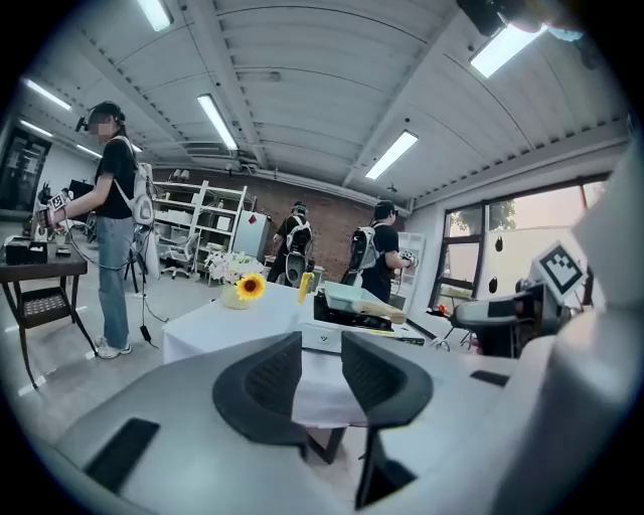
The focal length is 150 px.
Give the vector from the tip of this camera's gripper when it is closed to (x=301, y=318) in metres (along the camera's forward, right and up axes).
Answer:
(0.233, -0.055, -0.091)

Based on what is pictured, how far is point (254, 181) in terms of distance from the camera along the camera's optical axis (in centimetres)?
332.4

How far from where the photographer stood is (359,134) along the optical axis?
6.356 feet

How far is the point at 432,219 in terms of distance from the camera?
2.91 m

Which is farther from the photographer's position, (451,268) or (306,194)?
(306,194)

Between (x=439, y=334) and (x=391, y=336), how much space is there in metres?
3.04

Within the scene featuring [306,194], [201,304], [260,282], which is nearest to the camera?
[260,282]

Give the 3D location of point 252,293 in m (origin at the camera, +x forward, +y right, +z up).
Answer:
(0.435, -0.212, -0.110)

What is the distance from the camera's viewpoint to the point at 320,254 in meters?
3.58

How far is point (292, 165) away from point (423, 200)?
10.661 ft

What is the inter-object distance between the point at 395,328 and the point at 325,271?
3.22 meters

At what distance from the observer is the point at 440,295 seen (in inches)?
103.02

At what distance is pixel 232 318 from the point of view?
0.39 meters

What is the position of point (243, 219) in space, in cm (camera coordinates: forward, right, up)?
(278.5, -156.1, 75.4)

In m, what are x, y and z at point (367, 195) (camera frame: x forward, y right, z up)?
(3.297, 1.076, 1.440)

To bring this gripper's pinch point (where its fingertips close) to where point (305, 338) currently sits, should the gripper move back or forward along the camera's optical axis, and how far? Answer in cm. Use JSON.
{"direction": "forward", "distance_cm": 21.0}

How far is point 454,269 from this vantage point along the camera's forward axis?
2383 mm

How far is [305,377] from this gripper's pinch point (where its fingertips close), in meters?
0.23

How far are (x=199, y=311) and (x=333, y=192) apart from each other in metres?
3.58

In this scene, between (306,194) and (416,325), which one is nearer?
(416,325)

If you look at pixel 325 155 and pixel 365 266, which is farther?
pixel 325 155

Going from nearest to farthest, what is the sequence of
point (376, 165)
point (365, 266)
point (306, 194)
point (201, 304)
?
point (365, 266)
point (201, 304)
point (376, 165)
point (306, 194)

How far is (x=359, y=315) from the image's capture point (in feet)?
1.25

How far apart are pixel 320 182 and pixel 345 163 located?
2.373 ft

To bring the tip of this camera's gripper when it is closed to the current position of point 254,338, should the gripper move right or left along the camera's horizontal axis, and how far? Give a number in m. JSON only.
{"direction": "left", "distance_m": 0.172}

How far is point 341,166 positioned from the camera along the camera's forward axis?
9.674 feet

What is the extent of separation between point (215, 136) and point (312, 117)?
6.827 ft
